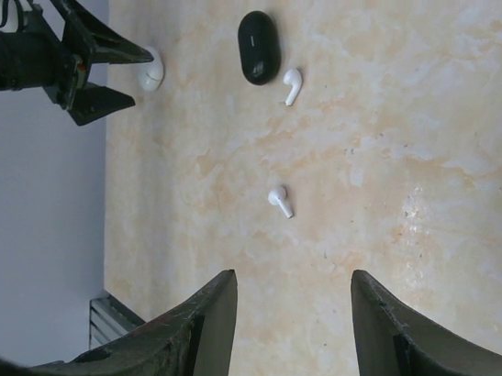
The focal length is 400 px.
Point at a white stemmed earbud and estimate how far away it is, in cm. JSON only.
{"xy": [292, 78], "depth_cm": 33.8}
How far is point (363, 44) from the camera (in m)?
0.297
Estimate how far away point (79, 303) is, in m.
0.754
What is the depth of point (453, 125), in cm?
25.1
